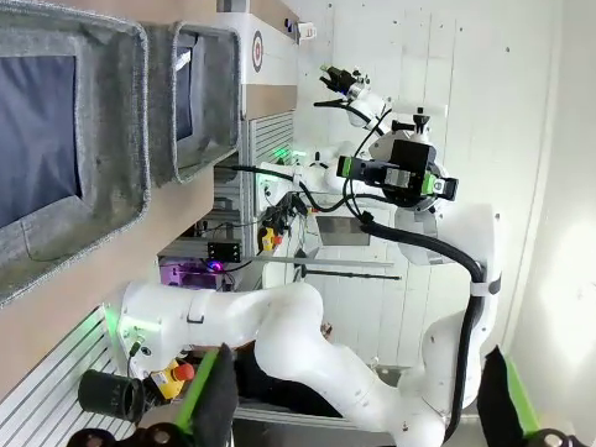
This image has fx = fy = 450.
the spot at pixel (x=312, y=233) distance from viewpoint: 9.1 ft.
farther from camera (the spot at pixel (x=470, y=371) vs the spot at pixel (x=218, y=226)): The spot at pixel (x=218, y=226).
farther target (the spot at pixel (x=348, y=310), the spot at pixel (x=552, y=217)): The spot at pixel (x=348, y=310).
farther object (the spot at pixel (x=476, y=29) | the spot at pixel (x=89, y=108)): The spot at pixel (x=476, y=29).
